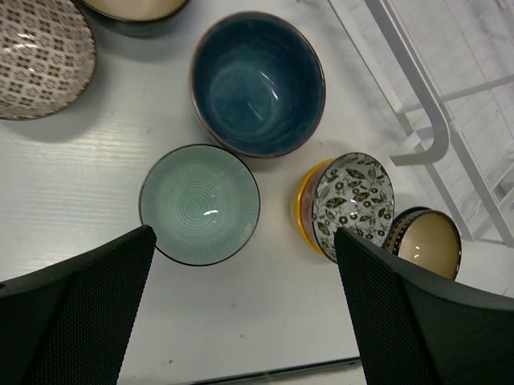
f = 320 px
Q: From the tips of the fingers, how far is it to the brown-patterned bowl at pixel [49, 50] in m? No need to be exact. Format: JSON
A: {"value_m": 0.27}
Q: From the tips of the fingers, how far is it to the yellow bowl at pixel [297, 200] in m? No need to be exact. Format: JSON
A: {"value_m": 0.22}
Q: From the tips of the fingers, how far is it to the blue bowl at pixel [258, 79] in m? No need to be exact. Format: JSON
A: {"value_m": 0.26}
